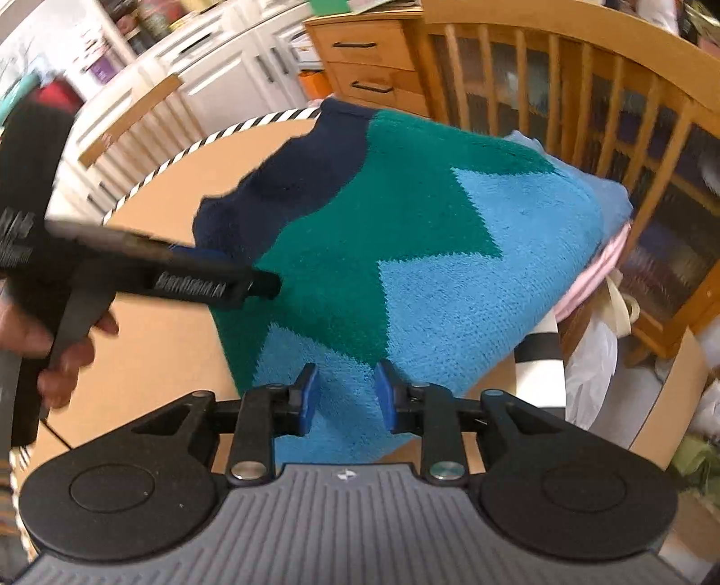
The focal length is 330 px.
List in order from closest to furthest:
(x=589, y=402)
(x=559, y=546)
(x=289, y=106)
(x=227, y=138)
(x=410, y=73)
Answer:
(x=559, y=546)
(x=589, y=402)
(x=227, y=138)
(x=410, y=73)
(x=289, y=106)

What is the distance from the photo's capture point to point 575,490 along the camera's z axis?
0.04 m

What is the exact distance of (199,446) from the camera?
69mm

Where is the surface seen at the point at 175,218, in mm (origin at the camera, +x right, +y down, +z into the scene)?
(-232, -103, 404)

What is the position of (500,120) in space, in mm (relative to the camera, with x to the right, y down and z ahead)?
(264, -309, 502)

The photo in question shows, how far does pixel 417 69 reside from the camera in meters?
0.68

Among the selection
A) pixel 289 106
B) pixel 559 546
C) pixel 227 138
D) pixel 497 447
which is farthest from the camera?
pixel 289 106

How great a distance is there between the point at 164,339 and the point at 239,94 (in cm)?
127.4

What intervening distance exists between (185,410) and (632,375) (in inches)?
34.81

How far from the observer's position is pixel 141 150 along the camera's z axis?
1.02 meters

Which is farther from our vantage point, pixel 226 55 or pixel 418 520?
pixel 226 55

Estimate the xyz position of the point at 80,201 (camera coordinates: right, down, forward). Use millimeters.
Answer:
(-1094, -382, 1016)

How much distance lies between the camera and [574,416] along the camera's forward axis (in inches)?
15.73

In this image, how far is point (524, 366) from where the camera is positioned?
0.17 meters

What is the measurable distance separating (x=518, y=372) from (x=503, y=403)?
0.10m

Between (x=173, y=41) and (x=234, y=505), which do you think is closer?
(x=234, y=505)

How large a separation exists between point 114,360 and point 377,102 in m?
0.97

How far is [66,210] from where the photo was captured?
0.99m

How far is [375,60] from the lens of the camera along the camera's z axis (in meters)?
0.76

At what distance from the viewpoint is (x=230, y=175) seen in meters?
0.41

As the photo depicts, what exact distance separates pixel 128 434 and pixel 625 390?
887 millimetres

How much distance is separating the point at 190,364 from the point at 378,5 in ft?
2.86

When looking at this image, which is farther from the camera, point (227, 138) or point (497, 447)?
point (227, 138)
